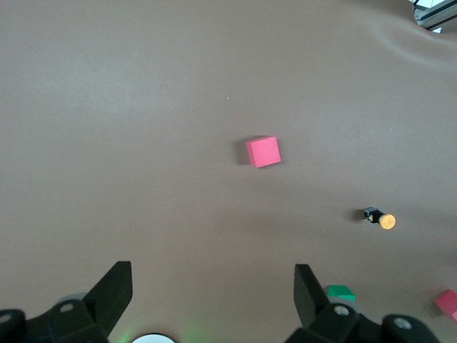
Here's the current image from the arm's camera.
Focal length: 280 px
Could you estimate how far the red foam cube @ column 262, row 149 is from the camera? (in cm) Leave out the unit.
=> 62.3
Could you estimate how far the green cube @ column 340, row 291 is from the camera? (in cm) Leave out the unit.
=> 74.0
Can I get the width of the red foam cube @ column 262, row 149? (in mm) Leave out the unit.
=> 66
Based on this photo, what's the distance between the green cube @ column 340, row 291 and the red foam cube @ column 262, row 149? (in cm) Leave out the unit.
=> 44.8
